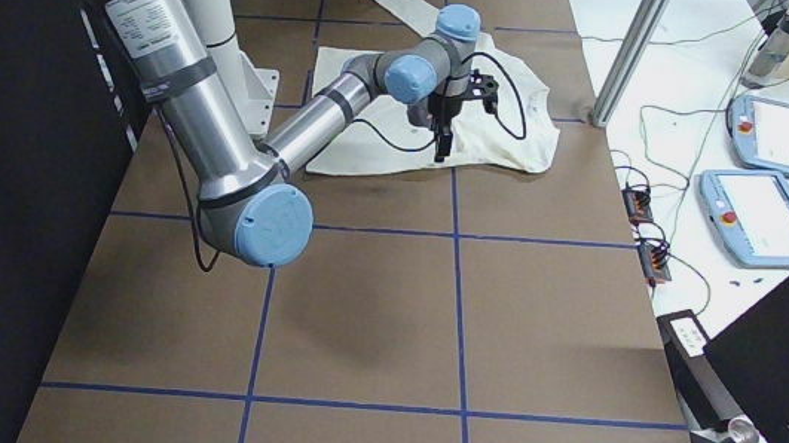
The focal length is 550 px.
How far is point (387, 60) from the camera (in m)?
0.946
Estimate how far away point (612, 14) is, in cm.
191.5
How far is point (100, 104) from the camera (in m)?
1.283
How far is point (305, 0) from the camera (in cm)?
177.5
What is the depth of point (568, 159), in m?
1.373
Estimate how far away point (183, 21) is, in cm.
62.7
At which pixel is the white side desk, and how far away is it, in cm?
(666, 115), 162.1 cm
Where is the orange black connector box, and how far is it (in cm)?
(636, 201), 138.3 cm
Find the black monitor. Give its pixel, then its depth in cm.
(776, 357), 86.3 cm
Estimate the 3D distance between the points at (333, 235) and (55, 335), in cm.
60.7
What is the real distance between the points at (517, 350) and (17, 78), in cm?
105.3
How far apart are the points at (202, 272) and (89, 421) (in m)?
0.353
